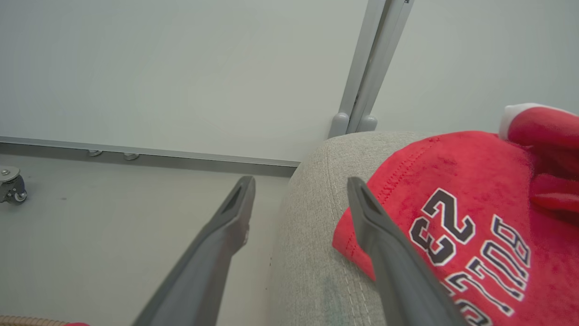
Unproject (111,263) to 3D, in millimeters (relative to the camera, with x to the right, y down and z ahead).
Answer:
(-376, 211, 466)

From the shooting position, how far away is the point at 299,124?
0.600 m

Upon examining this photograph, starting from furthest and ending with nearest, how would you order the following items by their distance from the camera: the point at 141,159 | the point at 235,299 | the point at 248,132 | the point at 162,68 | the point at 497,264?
the point at 141,159, the point at 248,132, the point at 162,68, the point at 235,299, the point at 497,264

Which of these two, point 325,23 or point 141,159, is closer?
point 325,23

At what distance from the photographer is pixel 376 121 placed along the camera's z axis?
0.590m

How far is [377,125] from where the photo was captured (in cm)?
60.3

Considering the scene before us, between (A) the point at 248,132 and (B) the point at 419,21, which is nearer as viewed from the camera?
(B) the point at 419,21

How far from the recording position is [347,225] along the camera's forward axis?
0.151 meters

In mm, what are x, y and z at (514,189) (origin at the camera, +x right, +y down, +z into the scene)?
(128, 15, 125)

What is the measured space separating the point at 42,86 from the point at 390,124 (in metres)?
0.849

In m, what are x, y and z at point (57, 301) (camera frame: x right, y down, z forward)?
(-0.434, 0.256, 0.394)

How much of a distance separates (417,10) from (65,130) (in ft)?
2.875

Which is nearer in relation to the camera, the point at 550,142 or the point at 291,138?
the point at 550,142

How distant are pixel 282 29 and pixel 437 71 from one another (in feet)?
1.143

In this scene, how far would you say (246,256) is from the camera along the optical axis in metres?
0.514

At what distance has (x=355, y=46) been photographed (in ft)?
1.619

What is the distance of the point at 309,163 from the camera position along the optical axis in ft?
0.962

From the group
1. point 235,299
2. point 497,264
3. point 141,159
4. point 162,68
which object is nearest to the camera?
point 497,264

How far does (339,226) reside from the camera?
156 mm

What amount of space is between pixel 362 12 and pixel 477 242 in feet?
1.560

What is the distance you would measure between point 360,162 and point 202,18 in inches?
16.90

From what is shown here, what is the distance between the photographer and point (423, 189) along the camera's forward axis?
14.2 centimetres

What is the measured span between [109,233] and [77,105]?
0.324 meters
